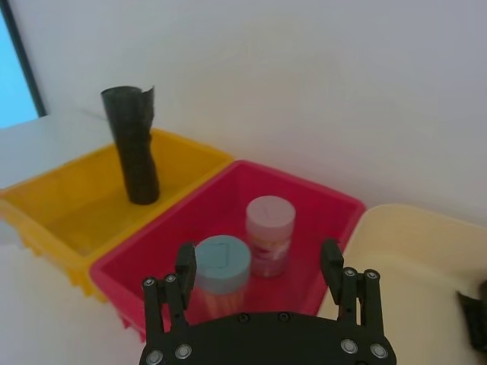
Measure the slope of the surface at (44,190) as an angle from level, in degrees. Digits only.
87
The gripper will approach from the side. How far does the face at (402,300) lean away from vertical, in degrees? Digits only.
88
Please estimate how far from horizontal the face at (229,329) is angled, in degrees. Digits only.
10
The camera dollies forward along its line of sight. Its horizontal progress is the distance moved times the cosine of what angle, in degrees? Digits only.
35
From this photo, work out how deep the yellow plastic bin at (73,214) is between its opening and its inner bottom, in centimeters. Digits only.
6.7
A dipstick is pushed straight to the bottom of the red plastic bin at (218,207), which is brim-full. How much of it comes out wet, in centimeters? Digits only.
7.0
